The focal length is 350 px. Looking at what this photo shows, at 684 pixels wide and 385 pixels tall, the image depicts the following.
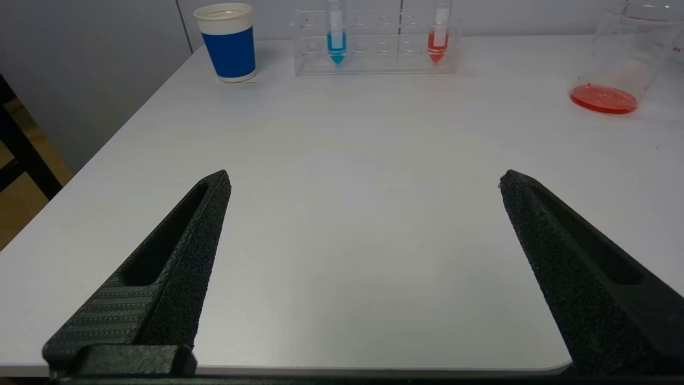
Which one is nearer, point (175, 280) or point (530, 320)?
point (175, 280)

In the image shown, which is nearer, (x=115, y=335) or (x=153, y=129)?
(x=115, y=335)

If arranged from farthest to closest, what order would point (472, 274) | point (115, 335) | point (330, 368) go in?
point (472, 274), point (330, 368), point (115, 335)

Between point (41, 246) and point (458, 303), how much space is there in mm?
326

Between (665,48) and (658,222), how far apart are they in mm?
212

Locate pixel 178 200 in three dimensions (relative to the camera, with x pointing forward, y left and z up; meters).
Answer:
(0.312, 0.145, -0.009)

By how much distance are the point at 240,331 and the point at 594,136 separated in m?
0.406

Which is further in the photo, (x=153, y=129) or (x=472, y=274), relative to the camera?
(x=153, y=129)

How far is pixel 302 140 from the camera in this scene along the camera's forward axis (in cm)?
38.3

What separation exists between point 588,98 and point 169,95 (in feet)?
1.807

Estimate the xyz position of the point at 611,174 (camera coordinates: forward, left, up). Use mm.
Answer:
(325, -260, 15)

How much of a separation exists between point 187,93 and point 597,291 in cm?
51.7

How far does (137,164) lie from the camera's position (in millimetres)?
359

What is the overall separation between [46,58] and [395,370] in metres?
0.888

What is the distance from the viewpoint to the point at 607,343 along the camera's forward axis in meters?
0.071

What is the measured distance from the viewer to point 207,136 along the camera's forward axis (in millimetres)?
398

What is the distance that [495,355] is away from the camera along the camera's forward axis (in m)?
0.203

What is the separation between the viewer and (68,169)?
0.973 meters

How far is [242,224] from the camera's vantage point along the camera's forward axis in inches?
11.36

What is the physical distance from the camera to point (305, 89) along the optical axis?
18.97 inches

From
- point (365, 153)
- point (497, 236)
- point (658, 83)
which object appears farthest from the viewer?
point (658, 83)

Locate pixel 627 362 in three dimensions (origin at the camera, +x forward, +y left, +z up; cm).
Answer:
(6.6, -5.6, -3.3)

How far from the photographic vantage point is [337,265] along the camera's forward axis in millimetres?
255
